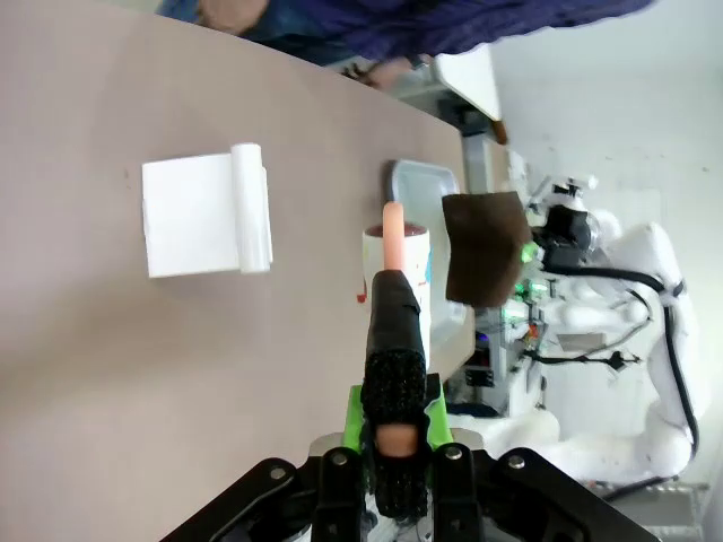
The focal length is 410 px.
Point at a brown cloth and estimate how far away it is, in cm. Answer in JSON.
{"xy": [488, 228], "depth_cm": 53.9}
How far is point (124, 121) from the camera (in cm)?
30.6
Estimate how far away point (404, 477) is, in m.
0.114
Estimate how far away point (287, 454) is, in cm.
48.0
